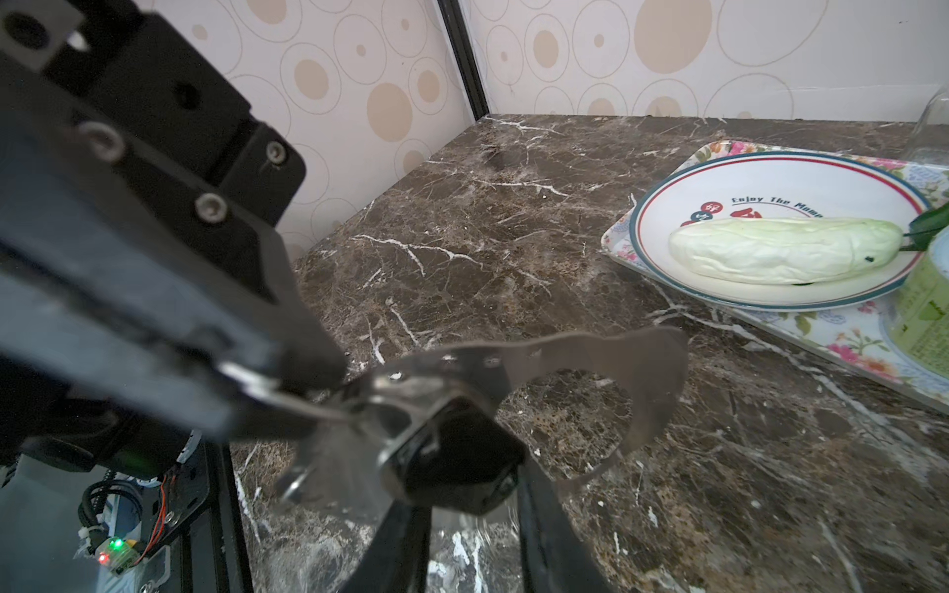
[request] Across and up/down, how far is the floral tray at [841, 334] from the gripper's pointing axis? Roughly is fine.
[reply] 25 cm right / 4 cm down
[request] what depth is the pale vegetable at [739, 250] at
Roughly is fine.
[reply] approximately 25 cm
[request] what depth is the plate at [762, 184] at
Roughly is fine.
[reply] approximately 33 cm
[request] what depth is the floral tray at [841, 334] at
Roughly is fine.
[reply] approximately 23 cm
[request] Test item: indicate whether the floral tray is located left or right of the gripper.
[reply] right
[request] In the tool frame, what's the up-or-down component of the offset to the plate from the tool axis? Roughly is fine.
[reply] 3 cm up
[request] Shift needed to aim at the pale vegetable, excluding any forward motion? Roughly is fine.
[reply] 20 cm right / 0 cm up
